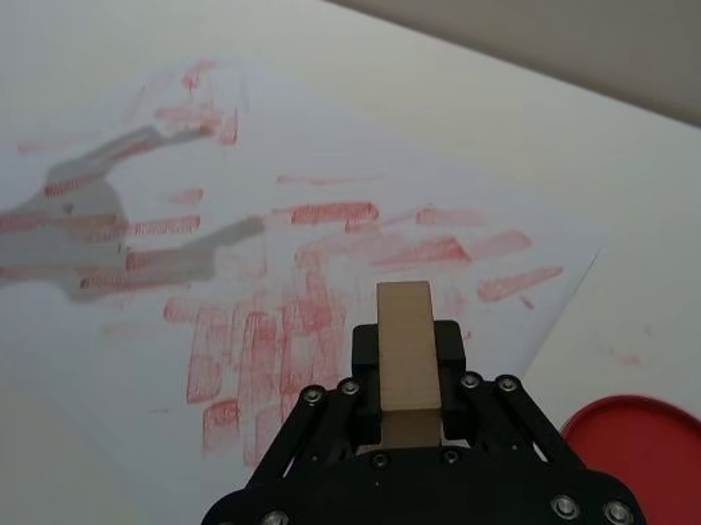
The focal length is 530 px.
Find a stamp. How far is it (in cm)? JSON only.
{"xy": [406, 351], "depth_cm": 15.2}
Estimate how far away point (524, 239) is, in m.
0.247
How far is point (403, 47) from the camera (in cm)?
37.3
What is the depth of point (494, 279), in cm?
23.0
